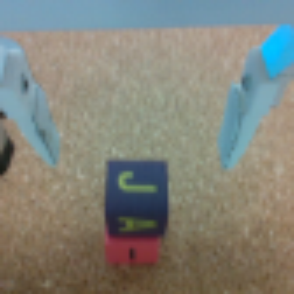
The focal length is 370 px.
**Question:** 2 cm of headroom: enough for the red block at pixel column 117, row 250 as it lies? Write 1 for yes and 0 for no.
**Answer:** 0

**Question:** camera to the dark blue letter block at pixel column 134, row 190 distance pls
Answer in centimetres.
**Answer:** around 20.4 cm

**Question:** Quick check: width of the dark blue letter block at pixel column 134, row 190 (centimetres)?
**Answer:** around 3.3 cm

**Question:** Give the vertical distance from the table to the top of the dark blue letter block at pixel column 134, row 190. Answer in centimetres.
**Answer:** around 7.5 cm

